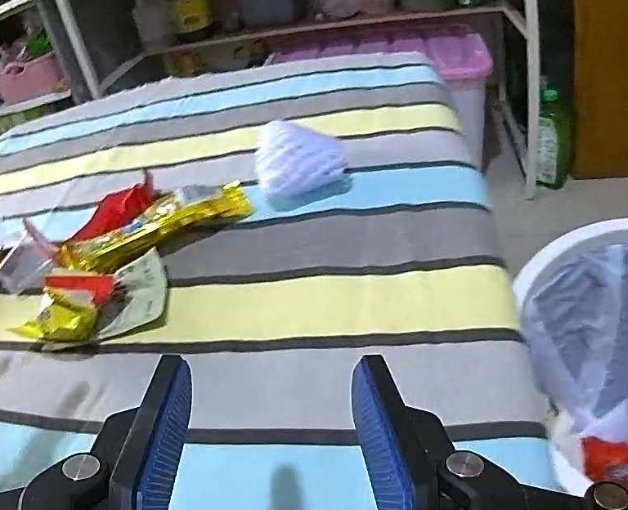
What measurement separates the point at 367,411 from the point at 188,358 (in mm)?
155

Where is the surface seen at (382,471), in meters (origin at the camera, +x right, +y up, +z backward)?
(0.014, -0.043, -0.093)

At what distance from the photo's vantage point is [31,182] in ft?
1.496

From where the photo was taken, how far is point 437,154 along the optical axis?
354mm

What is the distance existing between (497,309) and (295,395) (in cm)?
10.6

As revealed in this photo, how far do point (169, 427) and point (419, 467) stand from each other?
1.93 inches

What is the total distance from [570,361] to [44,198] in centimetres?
49.3

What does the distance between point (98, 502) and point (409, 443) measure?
2.22 inches

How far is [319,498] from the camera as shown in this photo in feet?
0.578

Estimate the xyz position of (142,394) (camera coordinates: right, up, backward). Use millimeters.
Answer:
(-83, -69, -231)

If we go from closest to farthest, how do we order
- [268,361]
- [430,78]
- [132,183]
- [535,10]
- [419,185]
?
[268,361] → [419,185] → [132,183] → [430,78] → [535,10]

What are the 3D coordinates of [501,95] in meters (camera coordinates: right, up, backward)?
(0.559, 0.463, -1.357)

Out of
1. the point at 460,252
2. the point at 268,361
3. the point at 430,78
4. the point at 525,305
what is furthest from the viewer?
the point at 430,78

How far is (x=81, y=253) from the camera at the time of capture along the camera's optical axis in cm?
29.8

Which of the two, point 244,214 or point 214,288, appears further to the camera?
point 244,214

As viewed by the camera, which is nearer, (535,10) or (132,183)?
(132,183)

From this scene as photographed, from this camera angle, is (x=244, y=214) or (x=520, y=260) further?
(x=520, y=260)

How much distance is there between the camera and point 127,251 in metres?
0.301

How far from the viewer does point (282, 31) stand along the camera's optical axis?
119.1cm

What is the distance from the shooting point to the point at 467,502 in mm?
74

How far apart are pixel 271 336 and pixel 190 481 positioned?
0.084 m

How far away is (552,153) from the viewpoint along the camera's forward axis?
1.061 metres

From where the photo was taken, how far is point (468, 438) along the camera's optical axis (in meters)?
0.185
